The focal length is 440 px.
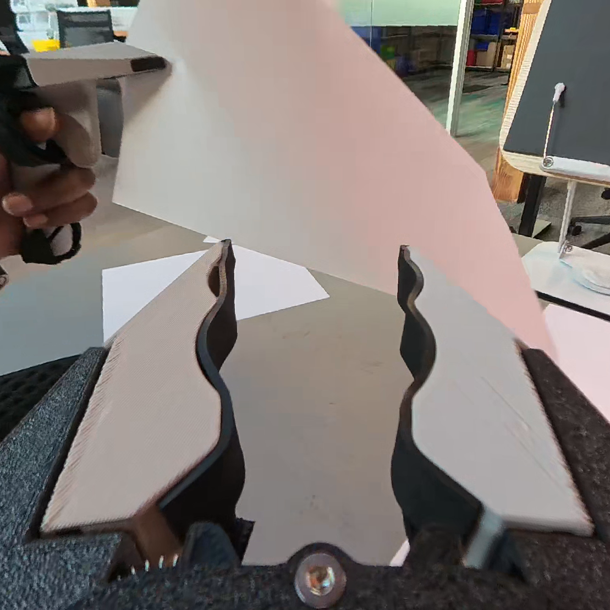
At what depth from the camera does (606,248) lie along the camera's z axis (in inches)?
82.36

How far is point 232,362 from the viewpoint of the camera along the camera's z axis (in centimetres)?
48.6

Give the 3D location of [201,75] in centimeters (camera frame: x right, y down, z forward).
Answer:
(-5.2, -11.8, 22.5)

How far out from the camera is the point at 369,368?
1.533 feet

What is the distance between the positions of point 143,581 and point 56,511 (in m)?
0.020

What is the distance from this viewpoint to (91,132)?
0.251 metres

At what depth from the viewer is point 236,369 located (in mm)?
478

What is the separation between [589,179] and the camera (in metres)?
0.505

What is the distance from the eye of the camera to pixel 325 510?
0.338 m

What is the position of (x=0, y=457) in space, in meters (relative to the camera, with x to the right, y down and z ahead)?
(-0.048, 0.024, 0.072)

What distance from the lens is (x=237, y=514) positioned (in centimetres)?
33.9

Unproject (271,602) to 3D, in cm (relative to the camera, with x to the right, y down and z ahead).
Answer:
(-0.4, 3.3, 5.1)

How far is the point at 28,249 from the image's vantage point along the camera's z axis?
0.307 metres
